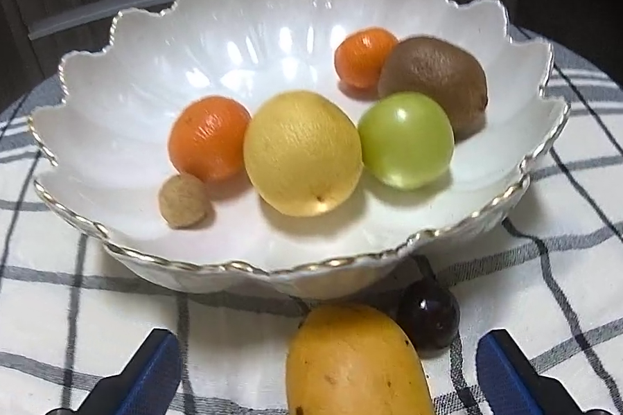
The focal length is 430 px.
Question: If paint floods the photo upward from the bottom, does the yellow lemon stay clear of it longer than the yellow mango?
Answer: yes

Question: Which side edge of the image is the yellow lemon not nearer to than the dark plum, left or right?
Answer: right

Question: Is the dark plum closer to the image's right edge than to its left edge?
Answer: yes

Question: Suppose the lens faces south horizontally: is the white scalloped bowl located at (112, 165) more to the east or west of the image centre?
Answer: east

Question: When adding a border on one side to centre the green apple, which side is left without a border, left or right?
Answer: left

Question: Under the rule 'ignore the kiwi unless it is the nearer of it and the yellow mango to the lens', is the kiwi ignored?
Answer: yes

